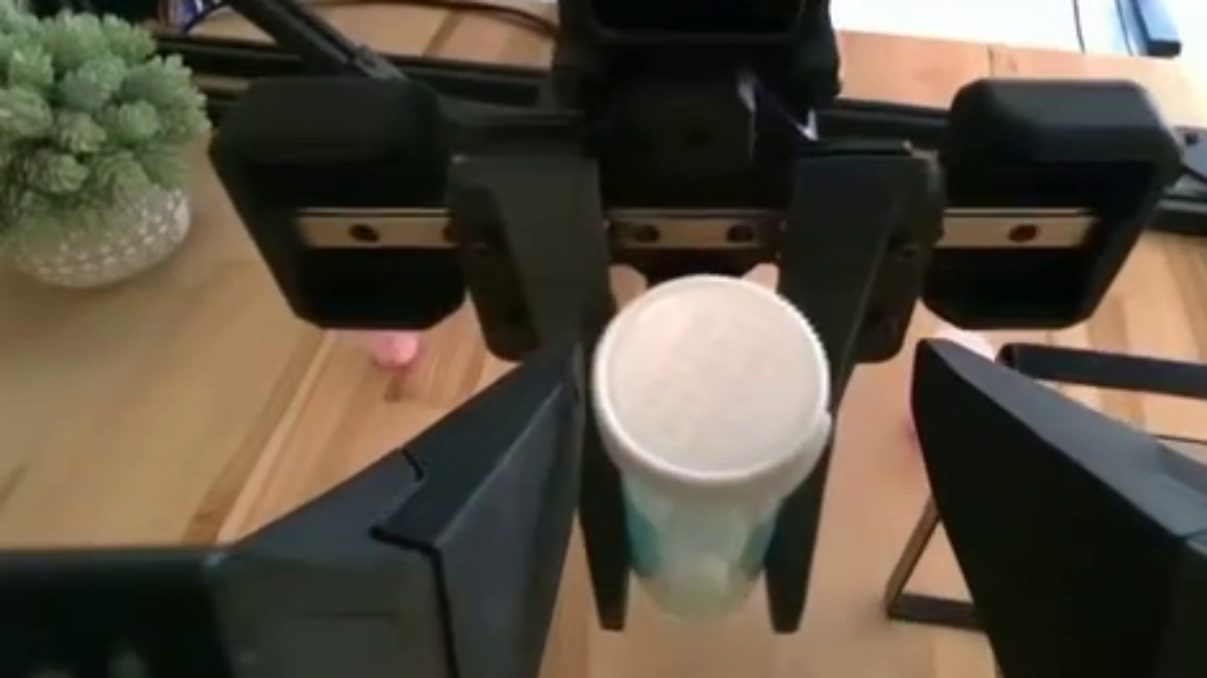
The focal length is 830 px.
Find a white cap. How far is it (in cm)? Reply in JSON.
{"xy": [709, 359], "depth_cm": 9.7}
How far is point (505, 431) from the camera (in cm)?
7.7
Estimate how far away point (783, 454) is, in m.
0.091
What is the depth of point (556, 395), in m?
0.087
